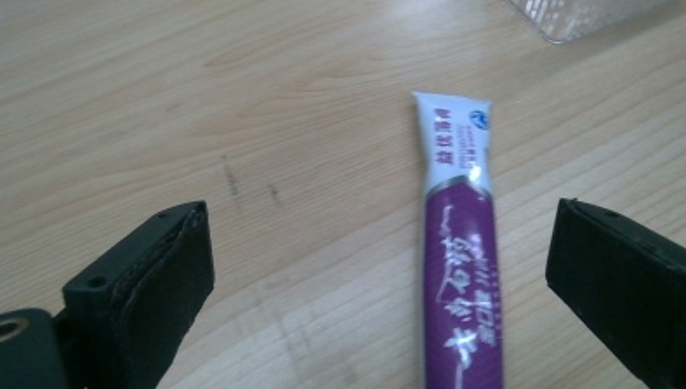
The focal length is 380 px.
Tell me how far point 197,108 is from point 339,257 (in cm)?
14.0

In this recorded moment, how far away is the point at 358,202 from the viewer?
0.671ft

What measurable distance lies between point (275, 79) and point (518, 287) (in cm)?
19.1

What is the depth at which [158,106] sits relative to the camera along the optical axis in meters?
0.249

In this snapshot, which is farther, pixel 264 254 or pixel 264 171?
pixel 264 171

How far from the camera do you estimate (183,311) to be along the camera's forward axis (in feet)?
0.259

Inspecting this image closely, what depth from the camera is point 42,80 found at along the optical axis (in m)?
0.271

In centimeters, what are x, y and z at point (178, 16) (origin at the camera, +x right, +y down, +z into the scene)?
(-12.8, -13.9, 29.0)

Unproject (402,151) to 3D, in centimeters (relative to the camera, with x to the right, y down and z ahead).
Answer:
(3.4, -2.4, 21.7)

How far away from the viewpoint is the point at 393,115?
229mm

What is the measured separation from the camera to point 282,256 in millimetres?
194

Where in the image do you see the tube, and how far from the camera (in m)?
(461,247), 0.166 m

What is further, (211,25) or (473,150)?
(211,25)

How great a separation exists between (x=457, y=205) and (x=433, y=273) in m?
0.035

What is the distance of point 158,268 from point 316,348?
12.0 cm

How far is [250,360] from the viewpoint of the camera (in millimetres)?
172

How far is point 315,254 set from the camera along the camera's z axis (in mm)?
193

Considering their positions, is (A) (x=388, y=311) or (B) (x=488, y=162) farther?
(B) (x=488, y=162)
